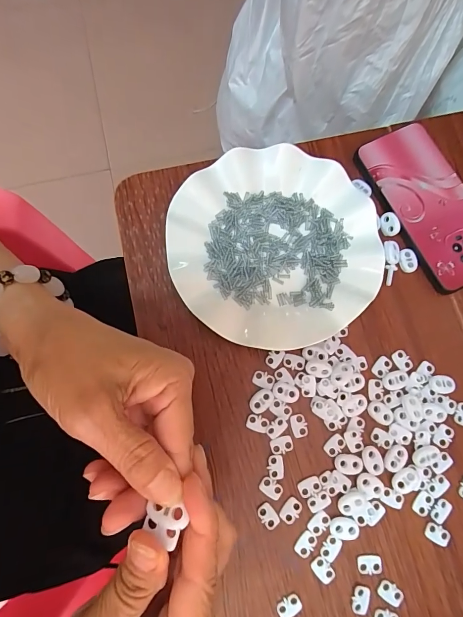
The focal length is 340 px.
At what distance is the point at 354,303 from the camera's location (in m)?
0.292

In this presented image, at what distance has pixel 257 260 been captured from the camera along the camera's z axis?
1.033ft

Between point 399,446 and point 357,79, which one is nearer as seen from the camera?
point 399,446

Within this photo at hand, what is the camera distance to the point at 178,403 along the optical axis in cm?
17.7

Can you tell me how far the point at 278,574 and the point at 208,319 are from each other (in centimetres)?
20.8

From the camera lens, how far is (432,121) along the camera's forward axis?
35.9cm

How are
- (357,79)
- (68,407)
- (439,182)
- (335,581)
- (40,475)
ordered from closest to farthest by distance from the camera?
(68,407) → (40,475) → (335,581) → (439,182) → (357,79)

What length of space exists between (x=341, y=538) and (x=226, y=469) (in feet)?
0.343

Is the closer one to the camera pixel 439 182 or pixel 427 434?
pixel 427 434

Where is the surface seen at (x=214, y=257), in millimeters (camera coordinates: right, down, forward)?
(-16, -47, 312)

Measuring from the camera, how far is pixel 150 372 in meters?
0.175

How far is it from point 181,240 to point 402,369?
226 millimetres

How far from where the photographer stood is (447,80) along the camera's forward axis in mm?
600

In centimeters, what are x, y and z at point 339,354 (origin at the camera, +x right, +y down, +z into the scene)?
(9.6, 4.1, 30.3)

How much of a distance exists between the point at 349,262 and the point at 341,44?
0.396m

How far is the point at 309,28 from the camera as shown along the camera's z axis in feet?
1.649

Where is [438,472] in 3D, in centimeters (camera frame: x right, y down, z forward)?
(17.2, 13.6, 28.4)

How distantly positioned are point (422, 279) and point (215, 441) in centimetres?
24.1

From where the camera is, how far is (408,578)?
26.9 cm

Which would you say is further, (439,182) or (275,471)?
(439,182)

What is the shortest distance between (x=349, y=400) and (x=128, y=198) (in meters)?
0.277

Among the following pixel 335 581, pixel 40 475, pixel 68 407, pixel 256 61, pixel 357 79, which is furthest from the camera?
pixel 256 61

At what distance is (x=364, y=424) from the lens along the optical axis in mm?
291
